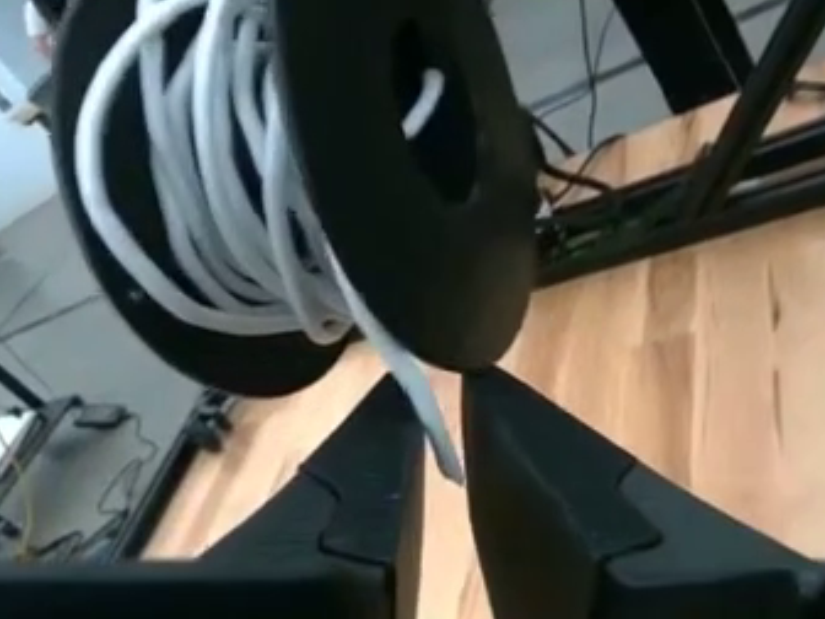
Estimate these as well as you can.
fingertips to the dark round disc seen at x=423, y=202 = 2.9 cm
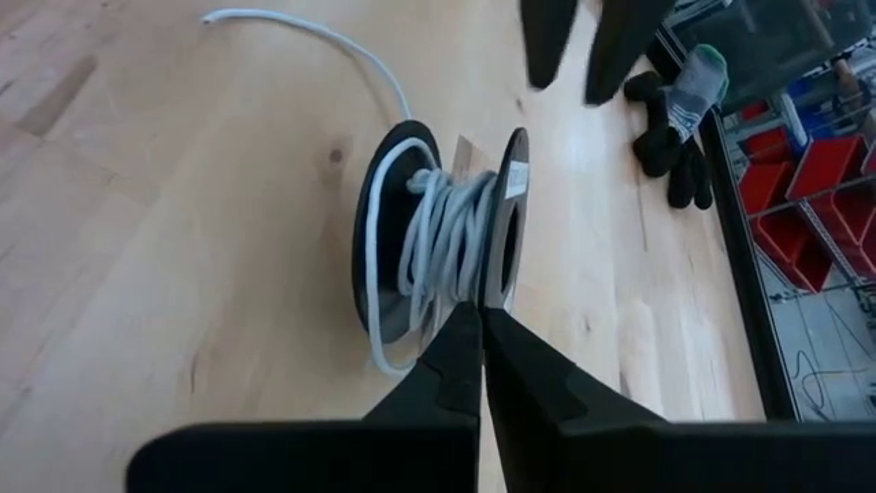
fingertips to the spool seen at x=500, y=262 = 1.7 cm
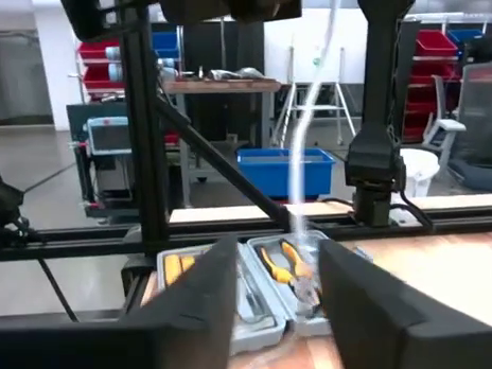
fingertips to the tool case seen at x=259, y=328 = 25.3 cm
